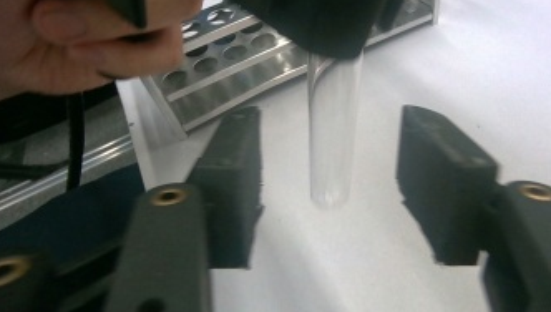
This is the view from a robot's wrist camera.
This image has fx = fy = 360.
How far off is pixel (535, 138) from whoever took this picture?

Close to 210 mm.

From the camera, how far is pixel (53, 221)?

Approximately 300 mm.

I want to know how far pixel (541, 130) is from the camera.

It's roughly 213 mm from the lens.

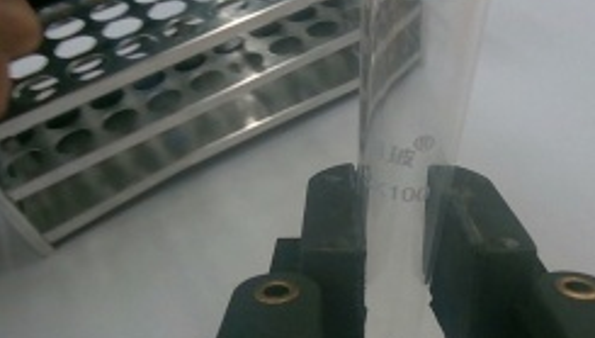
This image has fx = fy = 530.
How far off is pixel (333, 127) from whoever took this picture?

Close to 299 mm.

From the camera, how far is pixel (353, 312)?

Approximately 76 mm.

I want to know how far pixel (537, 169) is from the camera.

It's roughly 246 mm from the lens.

